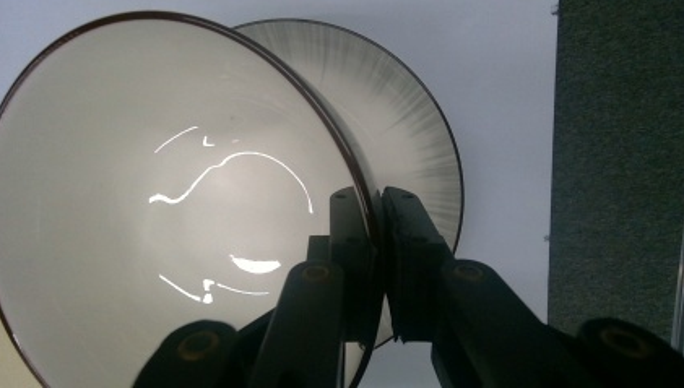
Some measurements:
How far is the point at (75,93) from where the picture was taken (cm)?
11.5 cm
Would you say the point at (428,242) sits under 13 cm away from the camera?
yes
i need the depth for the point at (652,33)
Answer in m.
0.837 m
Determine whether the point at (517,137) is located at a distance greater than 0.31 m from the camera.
no
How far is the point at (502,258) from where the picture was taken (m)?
0.206 m
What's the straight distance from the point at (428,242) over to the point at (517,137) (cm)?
15.2 cm
